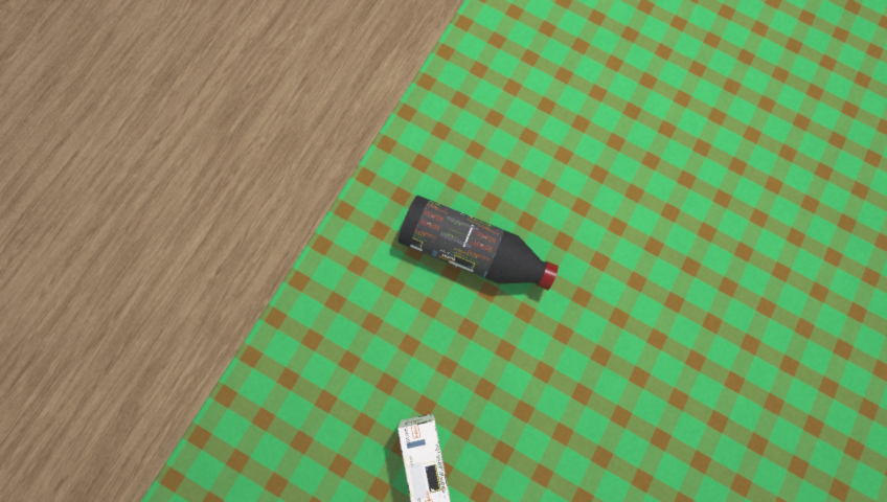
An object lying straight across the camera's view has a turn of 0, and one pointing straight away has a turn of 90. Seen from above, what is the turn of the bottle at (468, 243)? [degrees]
22

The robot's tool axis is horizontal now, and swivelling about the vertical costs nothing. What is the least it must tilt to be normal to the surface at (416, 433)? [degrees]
90

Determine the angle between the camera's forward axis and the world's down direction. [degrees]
12

